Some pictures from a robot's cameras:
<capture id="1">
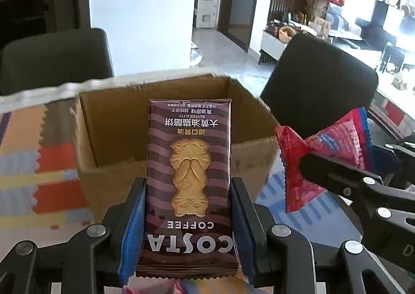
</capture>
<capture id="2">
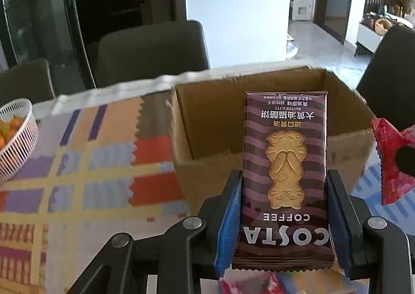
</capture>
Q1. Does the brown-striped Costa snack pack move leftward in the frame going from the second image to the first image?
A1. yes

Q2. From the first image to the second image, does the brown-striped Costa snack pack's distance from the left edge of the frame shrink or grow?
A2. grow

